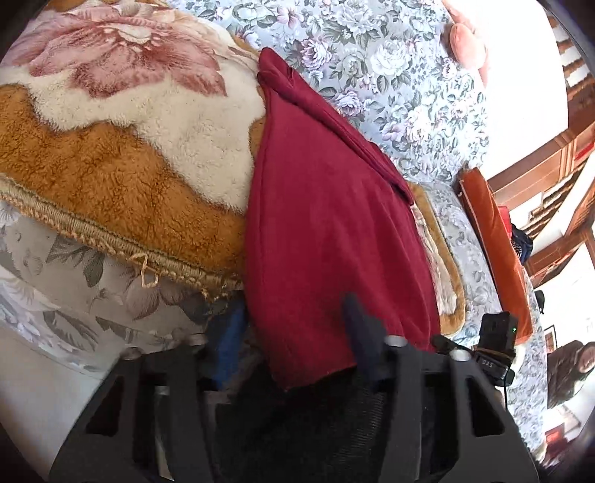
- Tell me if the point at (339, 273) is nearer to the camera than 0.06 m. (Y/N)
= N
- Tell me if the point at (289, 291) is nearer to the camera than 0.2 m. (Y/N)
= Y
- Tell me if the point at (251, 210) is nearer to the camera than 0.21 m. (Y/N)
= Y
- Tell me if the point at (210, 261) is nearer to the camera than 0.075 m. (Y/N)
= N
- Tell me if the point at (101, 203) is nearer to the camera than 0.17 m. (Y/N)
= Y
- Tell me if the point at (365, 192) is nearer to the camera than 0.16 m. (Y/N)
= N
